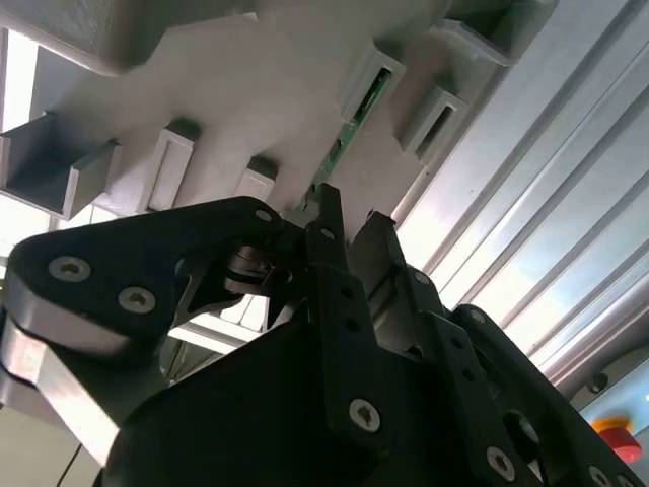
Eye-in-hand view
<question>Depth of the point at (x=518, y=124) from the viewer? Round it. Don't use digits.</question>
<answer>nine inches</answer>
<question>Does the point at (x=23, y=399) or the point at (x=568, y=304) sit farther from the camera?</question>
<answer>the point at (x=568, y=304)</answer>
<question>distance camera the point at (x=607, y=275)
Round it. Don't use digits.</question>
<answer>eleven inches</answer>
